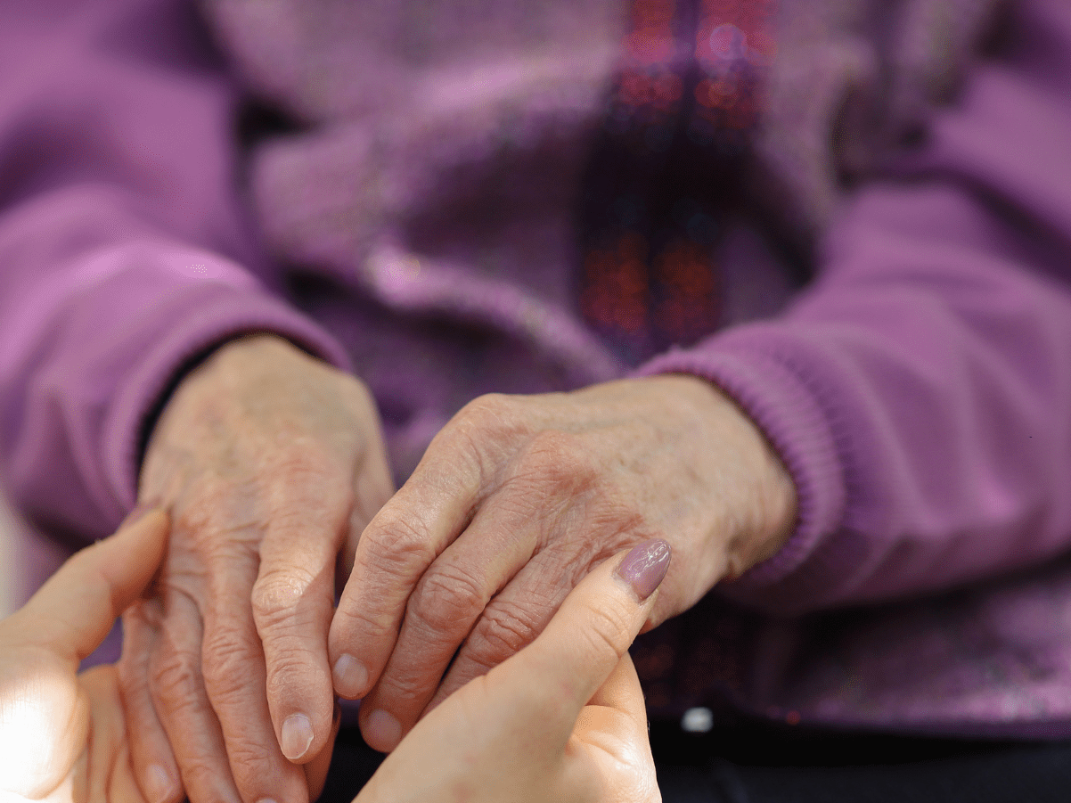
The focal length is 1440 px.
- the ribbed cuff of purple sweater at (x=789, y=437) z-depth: 0.46m.
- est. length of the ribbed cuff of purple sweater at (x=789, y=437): 0.09m.
